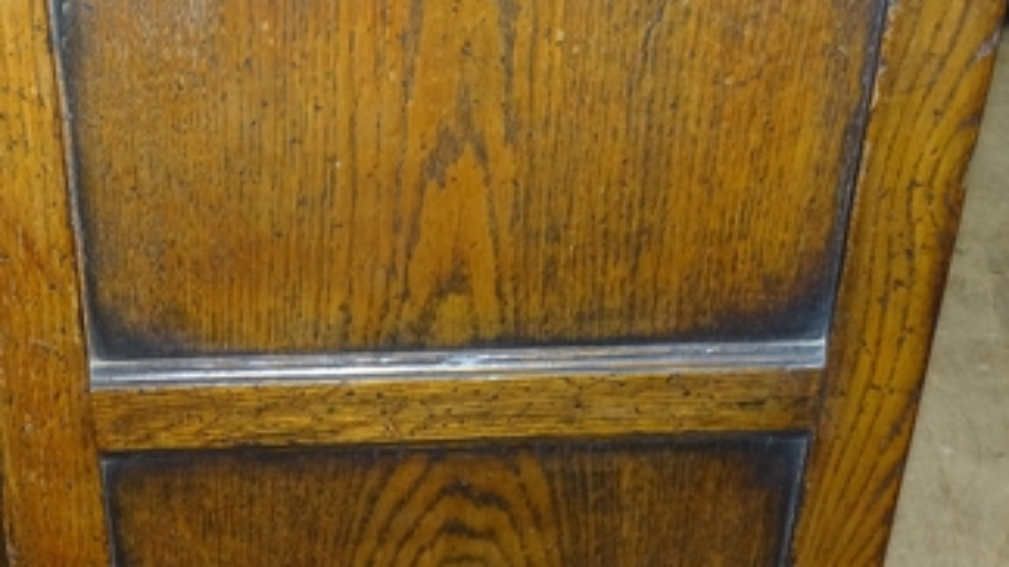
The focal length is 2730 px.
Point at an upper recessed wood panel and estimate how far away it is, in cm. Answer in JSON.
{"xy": [465, 107], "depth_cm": 139.5}
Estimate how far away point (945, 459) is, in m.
2.354
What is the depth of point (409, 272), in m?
1.448
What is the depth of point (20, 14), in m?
1.345
